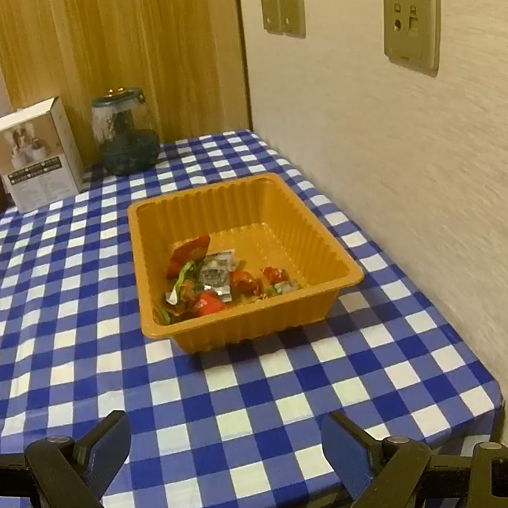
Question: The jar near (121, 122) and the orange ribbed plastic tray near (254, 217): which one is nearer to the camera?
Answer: The orange ribbed plastic tray

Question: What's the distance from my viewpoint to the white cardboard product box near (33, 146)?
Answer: 67.8 centimetres

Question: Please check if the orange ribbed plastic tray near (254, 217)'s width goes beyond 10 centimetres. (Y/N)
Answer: Y

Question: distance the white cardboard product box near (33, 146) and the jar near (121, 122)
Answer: 17.2 centimetres

